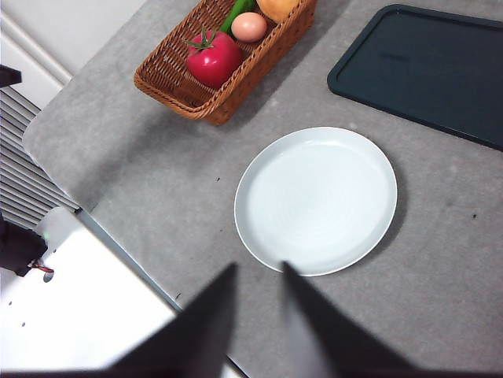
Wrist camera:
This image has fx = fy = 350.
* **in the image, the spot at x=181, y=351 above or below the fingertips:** below
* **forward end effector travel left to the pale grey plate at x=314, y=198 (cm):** 28
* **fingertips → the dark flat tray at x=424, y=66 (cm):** 42
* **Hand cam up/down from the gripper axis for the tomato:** up
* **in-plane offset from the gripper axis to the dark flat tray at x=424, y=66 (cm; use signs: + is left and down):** (-21, -5)
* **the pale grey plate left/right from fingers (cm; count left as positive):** -7
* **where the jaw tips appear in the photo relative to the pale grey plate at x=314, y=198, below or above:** below
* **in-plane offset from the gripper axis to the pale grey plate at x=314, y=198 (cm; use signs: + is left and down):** (-7, 9)
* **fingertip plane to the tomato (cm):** 42
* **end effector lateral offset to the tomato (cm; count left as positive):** 6
